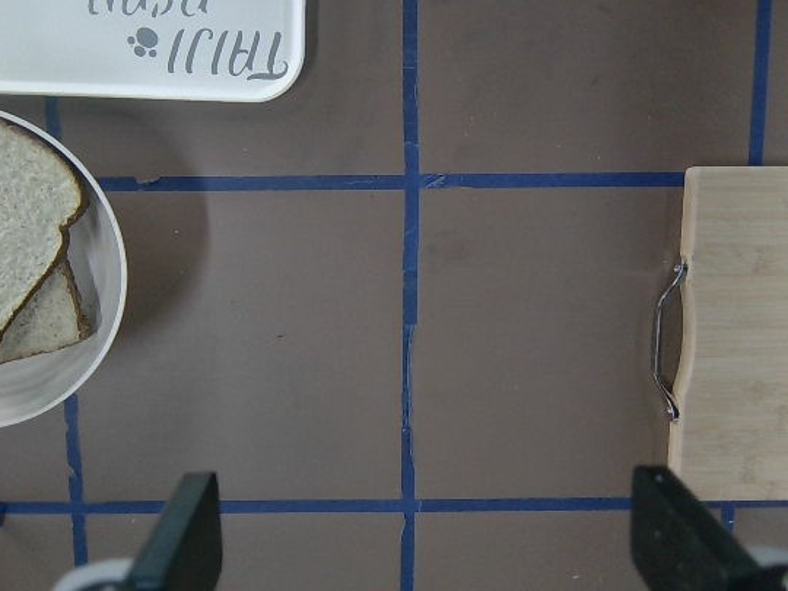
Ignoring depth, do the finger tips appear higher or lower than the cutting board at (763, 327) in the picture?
The finger tips are lower in the picture.
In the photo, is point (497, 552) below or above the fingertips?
Point (497, 552) appears below the fingertips in the photo.
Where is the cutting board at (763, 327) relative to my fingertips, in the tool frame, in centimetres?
Go 26cm right, 4cm down and 30cm forward.
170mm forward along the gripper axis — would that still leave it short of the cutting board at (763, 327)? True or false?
true
